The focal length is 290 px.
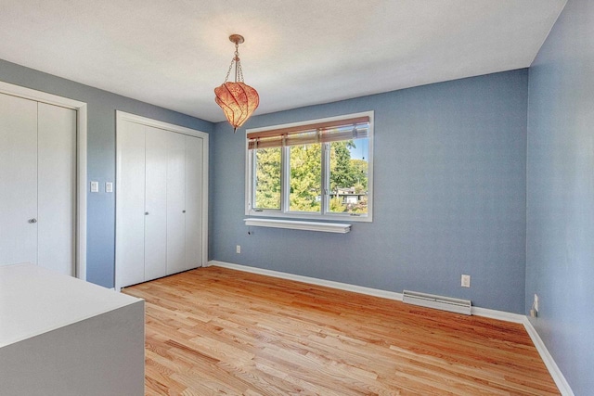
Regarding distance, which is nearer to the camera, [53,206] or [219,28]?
[219,28]

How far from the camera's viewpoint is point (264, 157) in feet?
13.7

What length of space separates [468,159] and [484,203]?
0.45 m

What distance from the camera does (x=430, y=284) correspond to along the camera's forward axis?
2.99 meters

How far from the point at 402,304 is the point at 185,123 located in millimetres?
3651

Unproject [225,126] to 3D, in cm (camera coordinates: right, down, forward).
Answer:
(-111, -111, 450)

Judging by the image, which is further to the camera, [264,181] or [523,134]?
[264,181]

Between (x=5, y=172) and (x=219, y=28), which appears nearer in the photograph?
(x=219, y=28)

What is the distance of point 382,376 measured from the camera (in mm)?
1824

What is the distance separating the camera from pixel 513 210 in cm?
262

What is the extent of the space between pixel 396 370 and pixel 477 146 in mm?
2126

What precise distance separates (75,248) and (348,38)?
3344 millimetres

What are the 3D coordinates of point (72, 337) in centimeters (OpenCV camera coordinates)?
(-60, 37, 77)

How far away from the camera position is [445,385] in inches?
68.8

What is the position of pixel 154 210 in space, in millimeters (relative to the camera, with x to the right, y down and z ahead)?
(-1875, 171, 3822)

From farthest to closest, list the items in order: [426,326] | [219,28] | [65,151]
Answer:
[65,151] → [426,326] → [219,28]

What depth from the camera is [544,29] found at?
6.51ft

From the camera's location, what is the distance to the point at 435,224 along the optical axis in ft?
9.73

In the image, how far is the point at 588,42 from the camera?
147 centimetres

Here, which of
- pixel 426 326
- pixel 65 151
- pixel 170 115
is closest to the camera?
pixel 426 326

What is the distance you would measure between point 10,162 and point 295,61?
2700 mm

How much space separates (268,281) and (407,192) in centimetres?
205

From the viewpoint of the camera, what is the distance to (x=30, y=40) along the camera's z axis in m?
2.21
